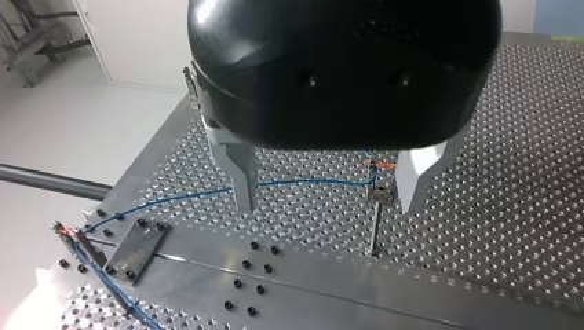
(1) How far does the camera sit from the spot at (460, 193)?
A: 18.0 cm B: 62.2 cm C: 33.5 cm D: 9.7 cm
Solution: B: 62.2 cm
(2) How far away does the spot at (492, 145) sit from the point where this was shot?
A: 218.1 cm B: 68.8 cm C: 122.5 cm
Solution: B: 68.8 cm
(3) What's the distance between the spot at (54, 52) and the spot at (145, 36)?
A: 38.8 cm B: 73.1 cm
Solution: B: 73.1 cm
